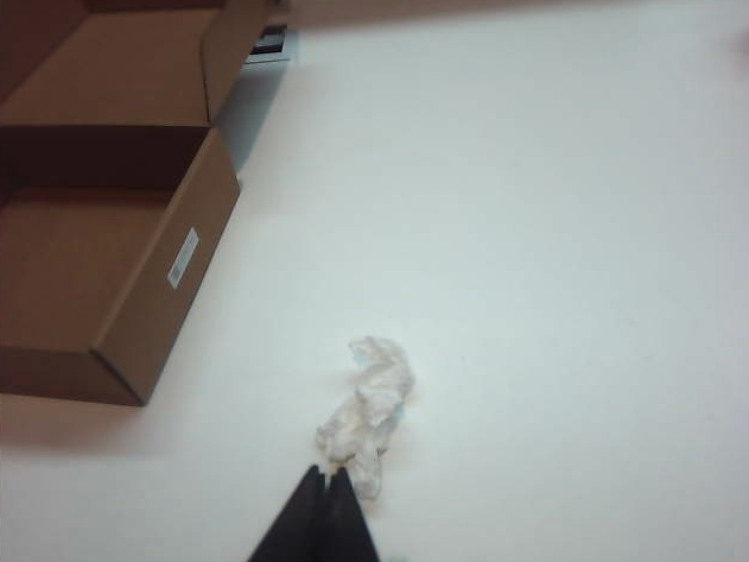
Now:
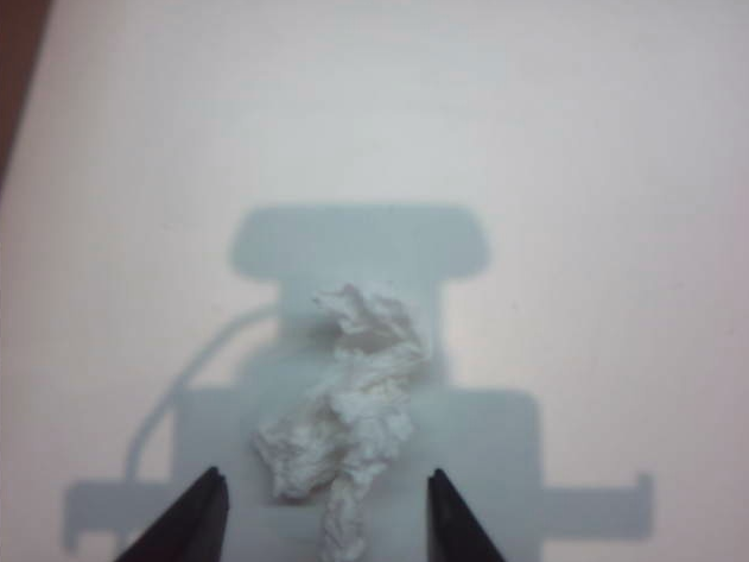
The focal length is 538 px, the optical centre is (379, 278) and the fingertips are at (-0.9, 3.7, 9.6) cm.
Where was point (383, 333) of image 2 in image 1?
[386, 362]
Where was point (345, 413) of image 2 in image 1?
[366, 393]
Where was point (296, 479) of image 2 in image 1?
[339, 444]
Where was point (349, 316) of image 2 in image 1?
[367, 353]
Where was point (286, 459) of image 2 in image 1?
[333, 433]
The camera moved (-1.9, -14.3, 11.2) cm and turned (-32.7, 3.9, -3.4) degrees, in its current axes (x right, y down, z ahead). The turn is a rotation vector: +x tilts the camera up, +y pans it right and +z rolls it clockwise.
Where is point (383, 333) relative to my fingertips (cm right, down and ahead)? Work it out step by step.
In image 1: (386, 362)
Lens distortion: small
With the camera's turn undone = (386, 362) rotated by (32.7, -3.9, 3.4) degrees = (352, 39)
Disparity in y = 39 - 333 = -294 px
Pixels from centre = 39 - 278 = -239 px
Depth = (focal length * move down - pixels from centre * move ahead) / disparity = (538 * (-14.3) - (-239) * 11.2) / (-294) = (-7693.4 - (-2676.8)) / (-294) = -5016.6 / (-294) = 17.1 cm
Right of the camera = (x - centre x) * depth / focal length = (383 - 379) * 17.1 / 538 = 0.1 cm
Down from the camera = (y - centre y) * depth / focal length = (333 - 278) * 17.1 / 538 = 1.7 cm
From the fingertips = (right, down, depth) - fingertips = (0.1, 1.7, 17.1) - (-0.9, 3.7, 9.6) = (1.0, -2.0, 7.5) cm
Would closing now pinch that exact spot? no
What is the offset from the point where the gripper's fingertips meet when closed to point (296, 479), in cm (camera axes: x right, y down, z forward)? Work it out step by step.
In image 1: (339, 444)
Lens distortion: small
With the camera's turn undone = (339, 444) rotated by (32.7, -3.9, 3.4) degrees = (301, 125)
Disparity in y = 125 - 479 = -354 px
Pixels from centre = 125 - 278 = -153 px
Depth = (focal length * move down - pixels from centre * move ahead) / disparity = (538 * (-14.3) - (-153) * 11.2) / (-354) = (-7693.4 - (-1713.6)) / (-354) = -5979.8 / (-354) = 16.9 cm
Right of the camera = (x - centre x) * depth / focal length = (296 - 379) * 16.9 / 538 = -2.6 cm
Down from the camera = (y - centre y) * depth / focal length = (479 - 278) * 16.9 / 538 = 6.3 cm
From the fingertips = (right, down, depth) - fingertips = (-2.6, 6.3, 16.9) - (-0.9, 3.7, 9.6) = (-1.7, 2.6, 7.3) cm
Would closing now pinch that exact spot? no
